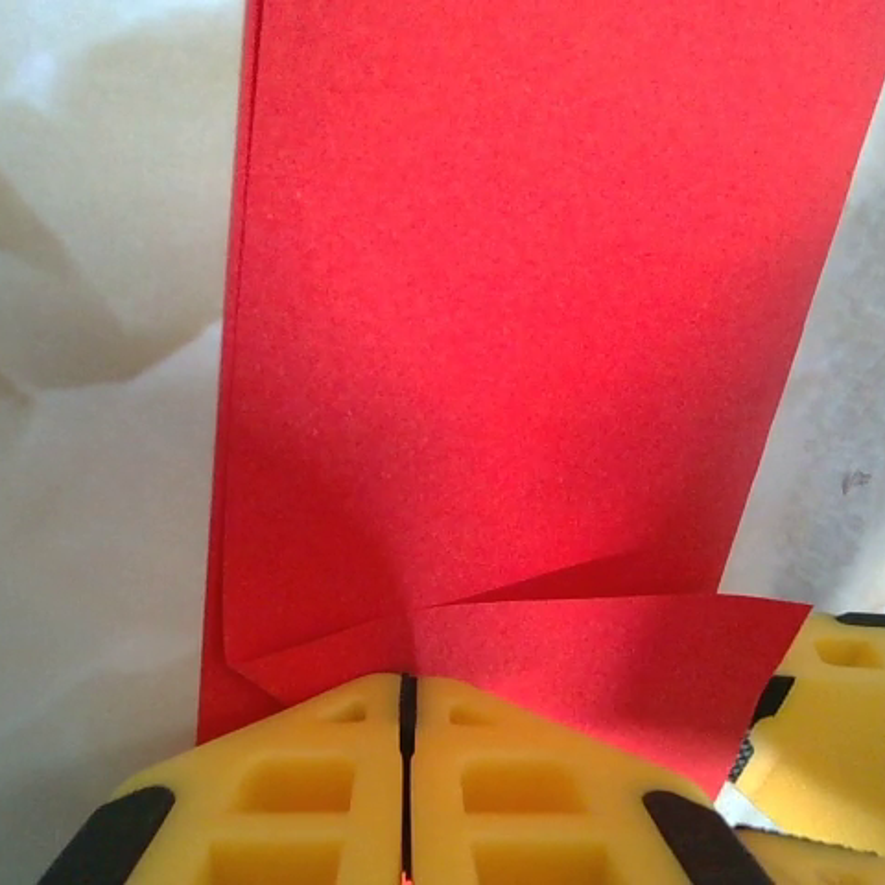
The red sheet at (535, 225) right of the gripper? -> Yep
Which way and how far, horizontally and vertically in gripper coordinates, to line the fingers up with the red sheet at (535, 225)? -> Move the gripper 14 mm right and 58 mm up.
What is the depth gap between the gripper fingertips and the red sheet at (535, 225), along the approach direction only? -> Roughly 16 mm ahead of the tips.
